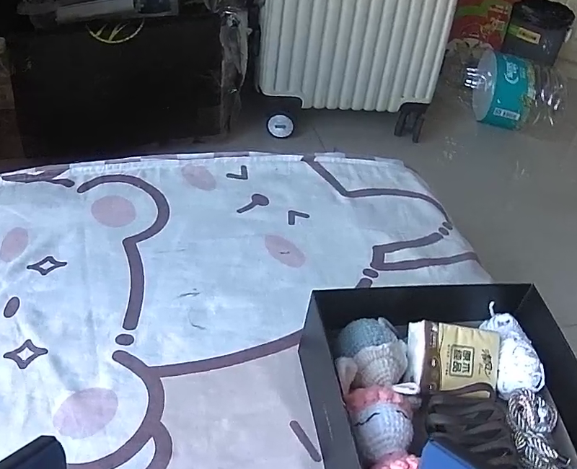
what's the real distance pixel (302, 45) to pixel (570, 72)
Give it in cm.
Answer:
118.8 cm.
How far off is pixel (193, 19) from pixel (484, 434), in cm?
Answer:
73.5 cm.
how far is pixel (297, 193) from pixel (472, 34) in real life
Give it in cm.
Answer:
93.1 cm.
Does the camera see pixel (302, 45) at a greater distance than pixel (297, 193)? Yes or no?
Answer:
Yes.
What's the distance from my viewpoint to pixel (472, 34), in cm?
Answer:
124.3 cm.
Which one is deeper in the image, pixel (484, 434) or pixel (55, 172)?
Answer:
Pixel (55, 172).
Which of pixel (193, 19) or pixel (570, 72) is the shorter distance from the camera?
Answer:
Pixel (193, 19).
